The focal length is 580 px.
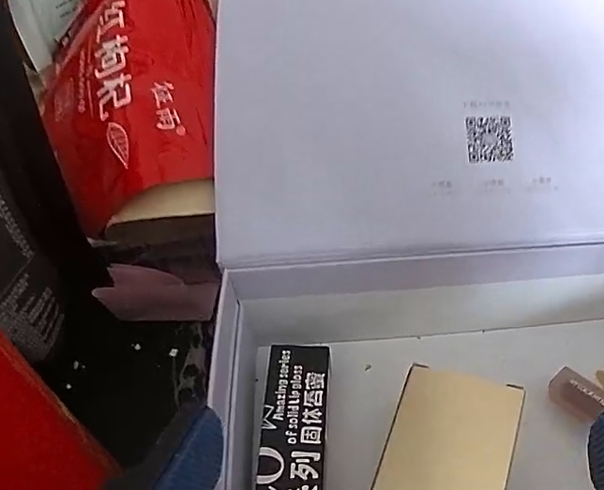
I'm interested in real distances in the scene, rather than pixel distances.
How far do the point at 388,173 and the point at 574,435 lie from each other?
136mm

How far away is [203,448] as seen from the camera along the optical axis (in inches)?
4.16

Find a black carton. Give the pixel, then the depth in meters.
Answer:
(289,485), 0.202 meters

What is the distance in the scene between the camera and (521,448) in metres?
0.22

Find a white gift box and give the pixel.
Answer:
(236, 470)

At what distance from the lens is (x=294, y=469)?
0.675 ft

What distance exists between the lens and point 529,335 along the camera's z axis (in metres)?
0.25

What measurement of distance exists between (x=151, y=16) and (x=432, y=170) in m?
0.15

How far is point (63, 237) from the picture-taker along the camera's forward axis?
9.66 inches

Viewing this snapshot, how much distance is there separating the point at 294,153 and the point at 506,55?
0.10m

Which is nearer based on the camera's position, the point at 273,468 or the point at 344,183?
the point at 273,468

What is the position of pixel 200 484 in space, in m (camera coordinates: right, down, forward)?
(-0.021, 0.045, 0.102)

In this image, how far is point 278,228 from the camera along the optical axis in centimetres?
22.9

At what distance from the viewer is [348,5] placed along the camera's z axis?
234mm

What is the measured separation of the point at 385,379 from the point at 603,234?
11.4 centimetres

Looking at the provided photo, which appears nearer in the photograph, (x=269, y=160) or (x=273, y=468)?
(x=273, y=468)

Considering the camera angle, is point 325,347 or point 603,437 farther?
point 325,347

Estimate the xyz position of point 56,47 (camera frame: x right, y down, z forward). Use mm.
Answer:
(-169, -130, 346)

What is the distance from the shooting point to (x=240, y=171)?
0.760 ft

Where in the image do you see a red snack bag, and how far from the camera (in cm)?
[129,73], 24.7 cm
